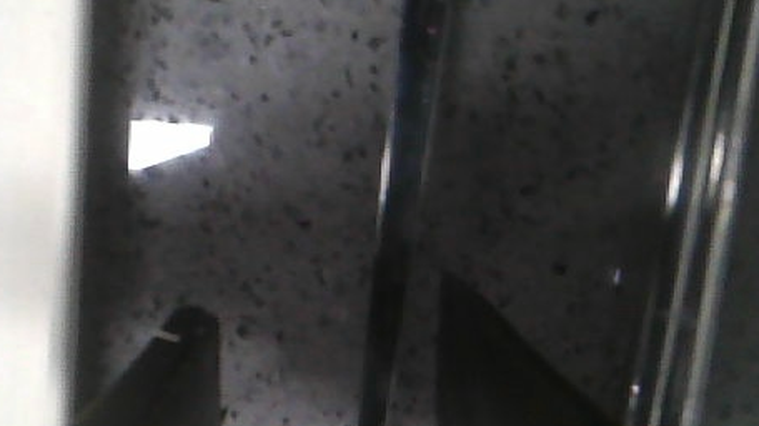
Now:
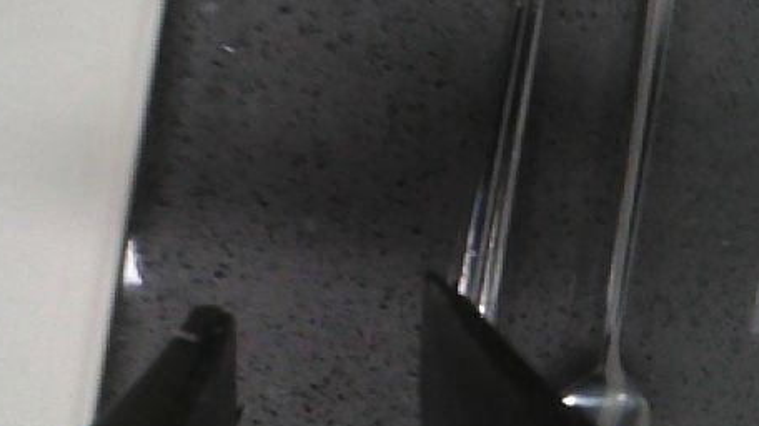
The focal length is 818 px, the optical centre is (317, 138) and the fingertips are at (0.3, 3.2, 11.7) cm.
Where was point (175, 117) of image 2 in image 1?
[151, 87]
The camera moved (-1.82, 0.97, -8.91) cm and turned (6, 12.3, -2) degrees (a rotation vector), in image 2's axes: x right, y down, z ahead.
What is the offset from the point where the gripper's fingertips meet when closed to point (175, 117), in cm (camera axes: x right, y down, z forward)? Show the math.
Same point in image 1: (151, 87)
Lens distortion: small
Corrected for the turn = (151, 87) rotated by (-6, -12.3, 2) degrees = (-42, 163)
Shift in x = -42 − 175 = -217 px
Pixels from centre = -42 − 317 = -359 px
Depth = (focal length × move right − pixels from centre × move ahead) ÷ shift = (818 × (-1.82) − (-359) × (-8.91)) ÷ (-217) = (-1488.76 − 3198.69) ÷ (-217) = -4687.45 ÷ (-217) = 21.6 cm
Right of the camera = (x − centre x) × depth ÷ focal length = (175 − 317) × 21.6 ÷ 818 = -3.7 cm
Down from the camera = (y − centre y) × depth ÷ focal length = (117 − 138) × 21.6 ÷ 818 = -0.6 cm
From the fingertips = (right, down, depth) − fingertips = (-3.7, -0.6, 21.6) − (0.3, 3.2, 11.7) = (-4.0, -3.8, 9.9) cm
Between the fingers? no
